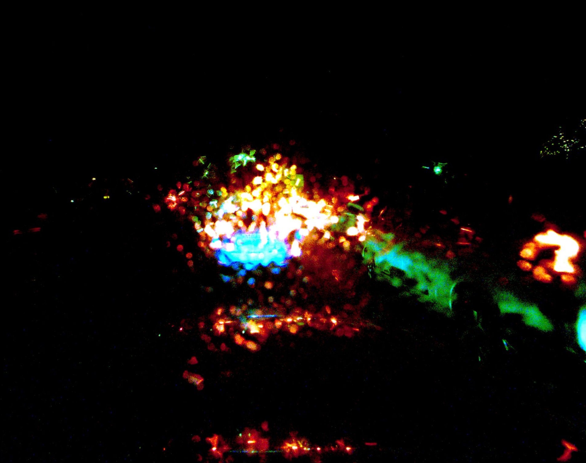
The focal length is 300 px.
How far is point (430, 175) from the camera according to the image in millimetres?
3854

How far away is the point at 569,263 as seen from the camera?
2.22m

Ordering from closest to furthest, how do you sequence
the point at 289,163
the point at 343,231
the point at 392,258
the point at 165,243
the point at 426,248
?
the point at 426,248, the point at 392,258, the point at 343,231, the point at 165,243, the point at 289,163

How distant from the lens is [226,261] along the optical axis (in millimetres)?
5744

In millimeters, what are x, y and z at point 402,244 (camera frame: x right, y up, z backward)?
(1506, -168, -4301)

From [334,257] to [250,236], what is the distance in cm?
334

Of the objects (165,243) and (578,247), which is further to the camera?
(165,243)

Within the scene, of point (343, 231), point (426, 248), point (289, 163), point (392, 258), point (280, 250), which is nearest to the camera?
point (426, 248)

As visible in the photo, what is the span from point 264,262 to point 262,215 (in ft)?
2.91

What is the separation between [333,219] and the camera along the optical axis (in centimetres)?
1000

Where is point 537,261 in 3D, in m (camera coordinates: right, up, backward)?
(1.72, -0.20, -2.28)

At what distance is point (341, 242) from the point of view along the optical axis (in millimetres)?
10059

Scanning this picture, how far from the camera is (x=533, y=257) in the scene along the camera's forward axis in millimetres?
2336

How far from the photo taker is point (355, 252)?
970 centimetres

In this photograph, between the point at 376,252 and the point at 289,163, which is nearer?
the point at 376,252

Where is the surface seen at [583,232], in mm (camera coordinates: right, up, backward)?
(1959, 6, -2198)

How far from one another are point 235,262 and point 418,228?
3.30m

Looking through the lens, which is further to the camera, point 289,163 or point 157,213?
point 289,163

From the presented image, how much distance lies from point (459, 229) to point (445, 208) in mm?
419

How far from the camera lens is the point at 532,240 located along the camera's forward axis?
2335 millimetres

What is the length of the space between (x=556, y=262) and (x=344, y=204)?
779 cm

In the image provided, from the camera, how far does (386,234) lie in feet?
16.0

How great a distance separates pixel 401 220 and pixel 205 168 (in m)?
12.4
